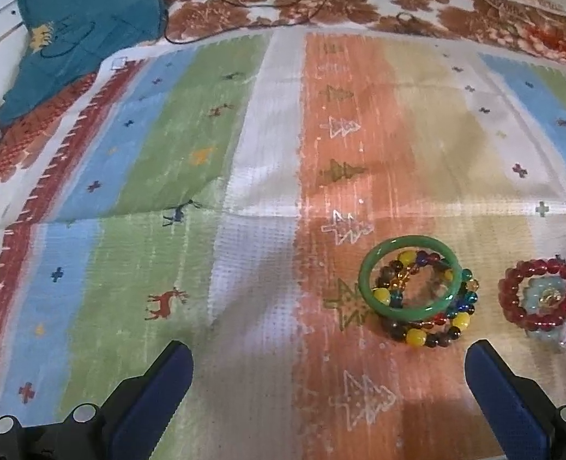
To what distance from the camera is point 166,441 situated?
0.175 meters

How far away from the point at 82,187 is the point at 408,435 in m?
0.396

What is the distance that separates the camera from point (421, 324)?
8.31 inches

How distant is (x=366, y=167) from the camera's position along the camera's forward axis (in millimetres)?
308

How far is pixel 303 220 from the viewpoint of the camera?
276 mm

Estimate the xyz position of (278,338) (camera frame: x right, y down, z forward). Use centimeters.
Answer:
(-0.4, 7.2, 21.5)

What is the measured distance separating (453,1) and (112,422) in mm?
889

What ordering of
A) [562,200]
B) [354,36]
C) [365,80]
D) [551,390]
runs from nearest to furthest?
[551,390], [562,200], [365,80], [354,36]

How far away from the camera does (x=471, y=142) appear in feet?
1.040

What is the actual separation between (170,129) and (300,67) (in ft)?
0.643

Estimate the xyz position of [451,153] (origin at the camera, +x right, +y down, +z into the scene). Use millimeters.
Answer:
(172, -82, 310)

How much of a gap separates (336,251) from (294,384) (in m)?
0.108

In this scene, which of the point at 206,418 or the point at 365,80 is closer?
the point at 206,418

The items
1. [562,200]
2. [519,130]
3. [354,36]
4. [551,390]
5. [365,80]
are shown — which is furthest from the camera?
[354,36]

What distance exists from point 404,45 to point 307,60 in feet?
0.608

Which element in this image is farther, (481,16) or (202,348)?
(481,16)

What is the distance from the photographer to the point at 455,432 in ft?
0.538

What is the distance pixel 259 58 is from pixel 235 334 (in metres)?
0.406

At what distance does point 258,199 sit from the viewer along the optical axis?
0.955 feet

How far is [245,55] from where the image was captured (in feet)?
1.546

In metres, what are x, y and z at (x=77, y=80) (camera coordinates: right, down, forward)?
(-0.433, -0.308, 0.546)

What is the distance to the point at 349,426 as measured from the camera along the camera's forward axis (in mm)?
174

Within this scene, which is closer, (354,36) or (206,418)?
(206,418)
